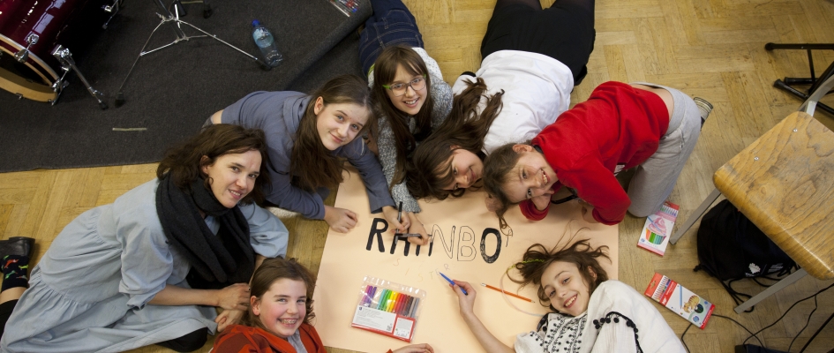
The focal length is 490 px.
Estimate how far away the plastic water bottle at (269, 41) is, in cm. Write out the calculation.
Edge pixels: (254, 19), (277, 66)
Physical size ≈ 24.6 cm
Apparent size = sqrt((277 - 254)^2 + (66 - 19)^2) = 52 px
Distance from the camera = focal length * physical size / apparent size = 490 * 24.6 / 52 = 231.8 cm
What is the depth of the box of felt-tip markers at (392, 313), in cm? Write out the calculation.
Edge pixels: (358, 298), (419, 315)
Physical size ≈ 21.7 cm
Apparent size = sqrt((419 - 358)^2 + (315 - 298)^2) = 63 px
Distance from the camera = focal length * physical size / apparent size = 490 * 21.7 / 63 = 168.8 cm
